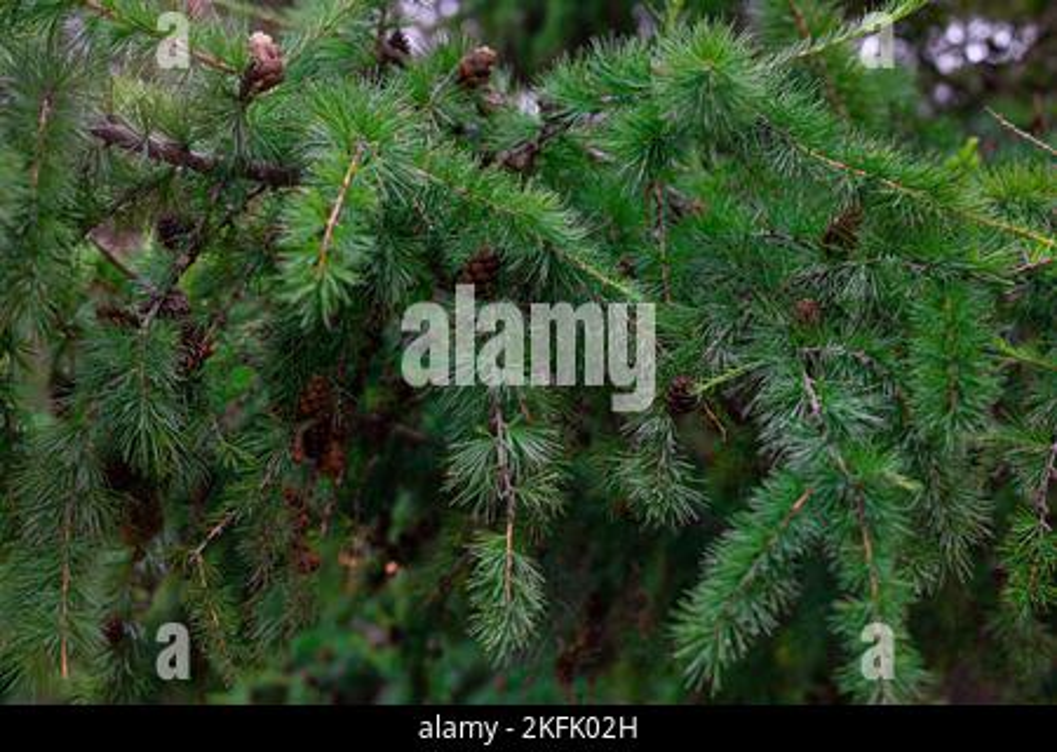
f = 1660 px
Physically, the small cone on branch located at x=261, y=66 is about 0.029 metres in length.
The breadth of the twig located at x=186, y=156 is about 0.009 metres.
